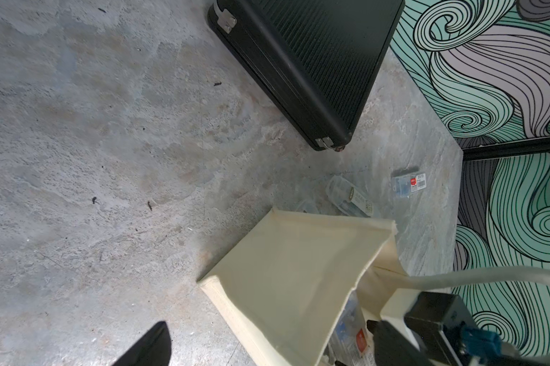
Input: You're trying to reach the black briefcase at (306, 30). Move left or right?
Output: right
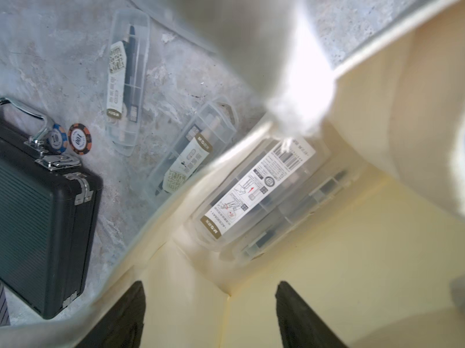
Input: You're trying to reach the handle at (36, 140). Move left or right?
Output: left
